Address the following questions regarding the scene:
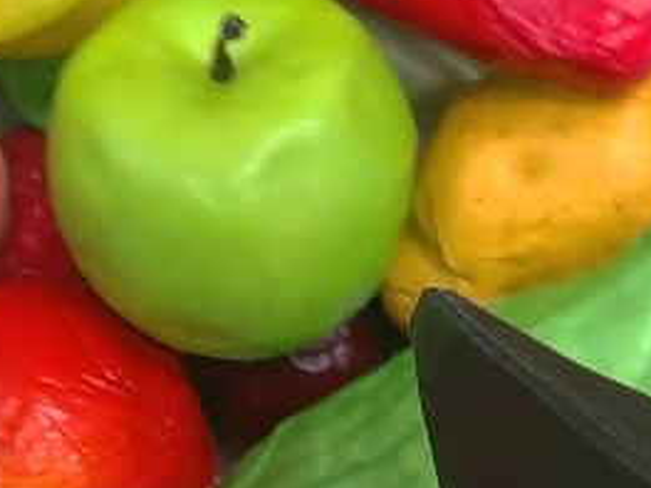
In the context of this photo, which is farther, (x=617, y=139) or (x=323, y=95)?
(x=617, y=139)

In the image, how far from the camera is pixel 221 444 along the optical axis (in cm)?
24.0

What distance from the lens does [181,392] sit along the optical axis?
21.4 cm

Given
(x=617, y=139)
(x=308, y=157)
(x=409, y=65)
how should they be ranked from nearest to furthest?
(x=308, y=157), (x=617, y=139), (x=409, y=65)

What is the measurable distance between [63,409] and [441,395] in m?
0.087

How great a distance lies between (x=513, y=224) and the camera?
0.207 meters

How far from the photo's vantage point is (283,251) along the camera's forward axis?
0.594 ft

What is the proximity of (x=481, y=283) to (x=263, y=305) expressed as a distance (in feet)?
0.167

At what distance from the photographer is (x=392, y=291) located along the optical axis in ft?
0.728

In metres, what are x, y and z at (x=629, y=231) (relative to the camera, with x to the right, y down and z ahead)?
(0.059, -0.003, 0.205)

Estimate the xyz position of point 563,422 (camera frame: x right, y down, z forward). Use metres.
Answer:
(0.022, 0.017, 0.100)

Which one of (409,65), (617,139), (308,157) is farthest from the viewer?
(409,65)

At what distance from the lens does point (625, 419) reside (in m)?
0.099

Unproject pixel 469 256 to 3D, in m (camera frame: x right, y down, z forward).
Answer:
(0.029, 0.002, 0.211)

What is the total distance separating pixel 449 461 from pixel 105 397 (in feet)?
0.284

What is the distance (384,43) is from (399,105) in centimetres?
4.3

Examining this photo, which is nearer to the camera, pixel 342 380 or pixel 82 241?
pixel 82 241

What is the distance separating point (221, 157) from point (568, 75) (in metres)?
0.069

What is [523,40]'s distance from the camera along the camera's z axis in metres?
0.192

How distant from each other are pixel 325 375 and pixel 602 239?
0.072 m

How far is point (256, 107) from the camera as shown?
0.592ft

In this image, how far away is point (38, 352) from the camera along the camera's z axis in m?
0.199
